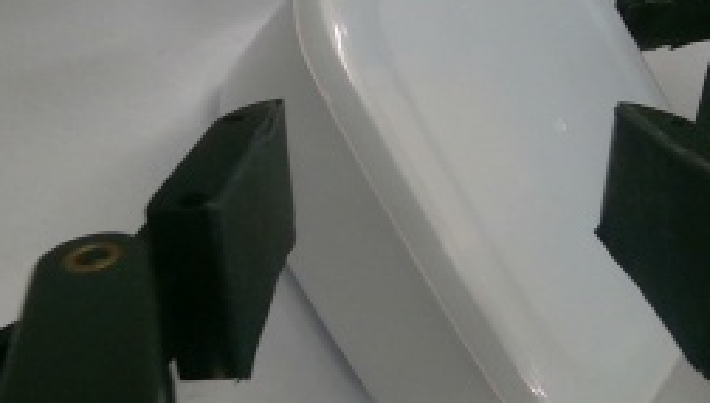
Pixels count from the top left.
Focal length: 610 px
From where the picture was taken, the spot at pixel (466, 266) is about 11.5 cm away.
Seen from the camera, the spot at pixel (201, 395) lies further off than the spot at pixel (562, 393) by about 2.9 cm.
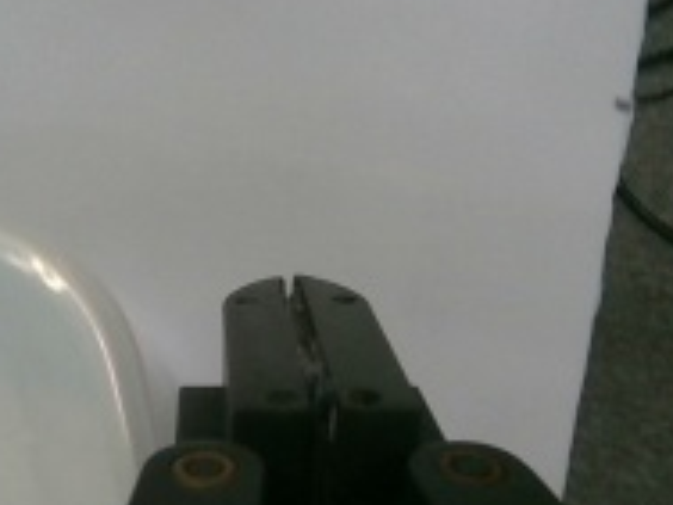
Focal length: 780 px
From where the picture was taken, the spot at pixel (359, 248) is about 17.0 cm away.
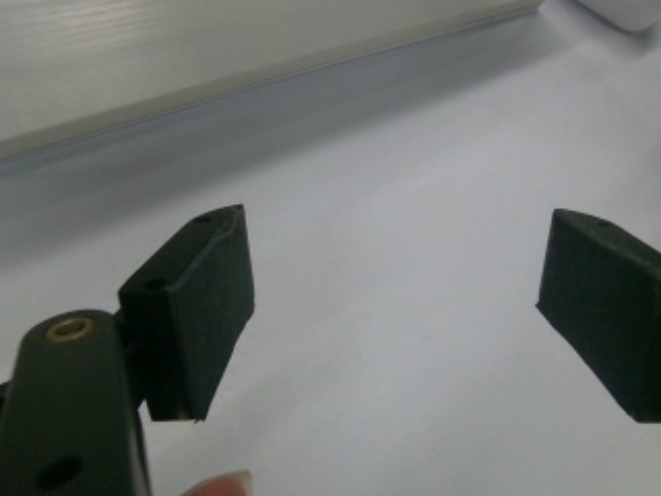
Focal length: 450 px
From where the picture was taken, the spot at pixel (430, 443) is about 17.3 cm away.
